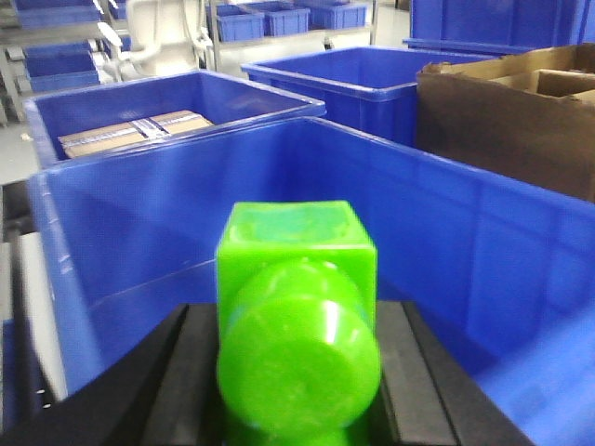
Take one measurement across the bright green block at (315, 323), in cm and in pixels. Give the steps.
Real size: about 2.9 cm
Opposite edges: (219, 324), (372, 323)
Size in the image = sqrt((372 - 219)^2 + (324 - 323)^2) = 153 px
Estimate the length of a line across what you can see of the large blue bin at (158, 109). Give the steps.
Real size: about 34.0 cm
Opposite edges: (32, 134), (274, 88)
Size in the image = sqrt((274 - 32)^2 + (134 - 88)^2) = 246 px
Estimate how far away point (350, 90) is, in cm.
72.1
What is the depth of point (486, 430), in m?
0.07
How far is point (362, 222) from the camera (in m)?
0.53
